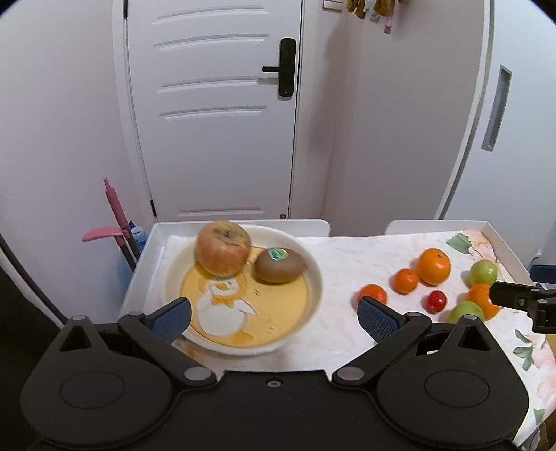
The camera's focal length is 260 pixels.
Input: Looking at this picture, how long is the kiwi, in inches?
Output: Roughly 2.6 inches.
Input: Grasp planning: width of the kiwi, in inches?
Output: Roughly 1.7 inches.
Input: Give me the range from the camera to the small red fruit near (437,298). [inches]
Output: Roughly 11.7 inches.
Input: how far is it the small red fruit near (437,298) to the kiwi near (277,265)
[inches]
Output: Roughly 8.8 inches.
